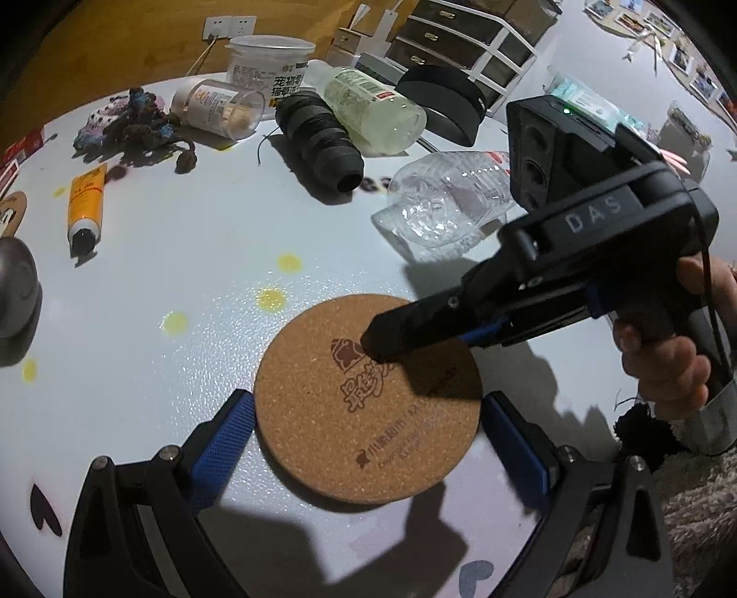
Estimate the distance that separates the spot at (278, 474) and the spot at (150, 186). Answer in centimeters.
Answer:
about 20.2 centimeters
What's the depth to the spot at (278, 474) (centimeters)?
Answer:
about 10.3 centimeters
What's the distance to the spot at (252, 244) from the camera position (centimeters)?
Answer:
about 15.2 centimeters
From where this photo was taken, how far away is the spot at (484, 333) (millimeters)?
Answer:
about 129 millimeters
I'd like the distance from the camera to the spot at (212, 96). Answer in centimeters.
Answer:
about 15.0 centimeters
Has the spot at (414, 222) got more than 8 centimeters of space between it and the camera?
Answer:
yep
